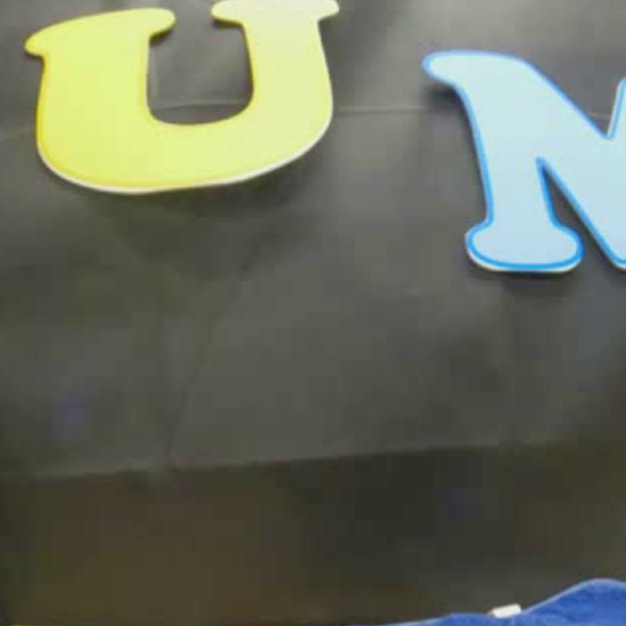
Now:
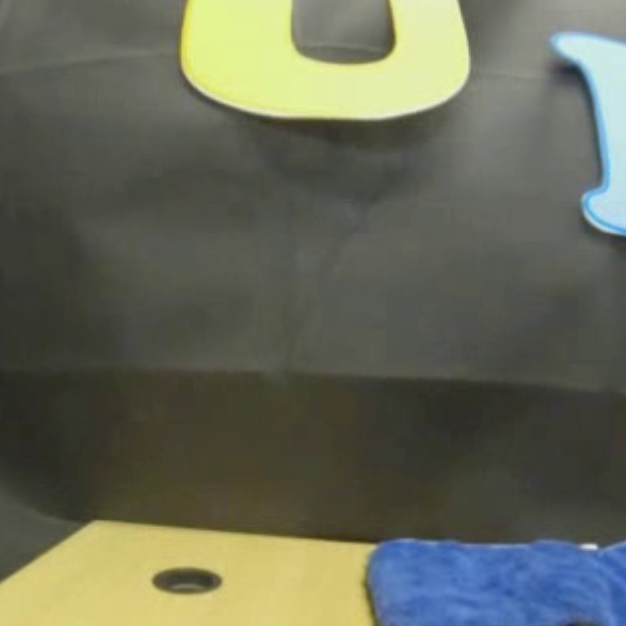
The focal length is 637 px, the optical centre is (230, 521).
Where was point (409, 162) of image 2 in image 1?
[281, 222]
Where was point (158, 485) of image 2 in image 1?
[63, 589]
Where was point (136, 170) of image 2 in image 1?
[0, 267]
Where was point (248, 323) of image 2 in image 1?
[125, 417]
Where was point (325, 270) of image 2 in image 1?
[198, 353]
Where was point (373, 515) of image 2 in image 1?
[281, 602]
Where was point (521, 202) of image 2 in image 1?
[402, 249]
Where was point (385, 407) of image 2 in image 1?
[276, 489]
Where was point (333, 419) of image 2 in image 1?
[225, 507]
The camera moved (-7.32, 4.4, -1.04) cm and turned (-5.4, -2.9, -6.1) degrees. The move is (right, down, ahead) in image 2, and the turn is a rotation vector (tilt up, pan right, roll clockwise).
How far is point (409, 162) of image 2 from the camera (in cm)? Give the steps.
In image 1: (281, 222)
Lens distortion: too large to triangulate
Depth by eye: about 53.7 cm
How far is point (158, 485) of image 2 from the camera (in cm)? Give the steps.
In image 1: (63, 589)
Lens distortion: too large to triangulate
Depth by eye: about 69.1 cm
